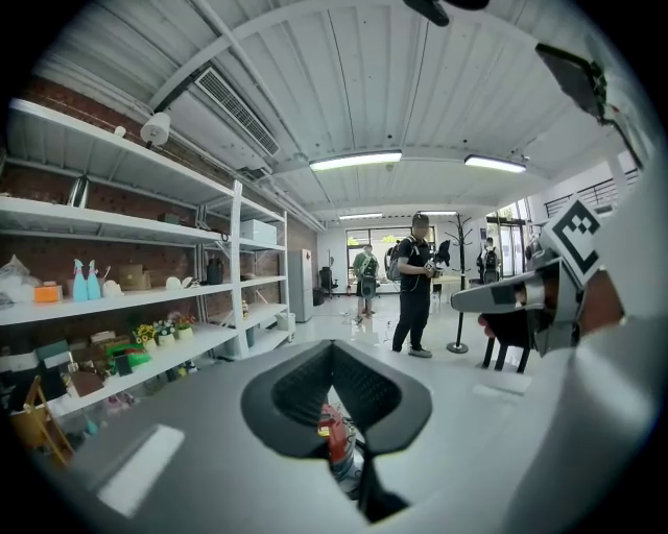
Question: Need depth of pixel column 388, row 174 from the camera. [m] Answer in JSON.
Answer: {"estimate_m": 2.60}

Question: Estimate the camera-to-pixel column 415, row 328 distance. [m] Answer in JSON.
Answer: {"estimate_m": 1.47}

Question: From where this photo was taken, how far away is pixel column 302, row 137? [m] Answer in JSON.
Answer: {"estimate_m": 1.63}

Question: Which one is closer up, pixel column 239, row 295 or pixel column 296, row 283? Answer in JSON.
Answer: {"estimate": "pixel column 239, row 295"}

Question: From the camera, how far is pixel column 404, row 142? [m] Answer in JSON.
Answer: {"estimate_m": 1.72}

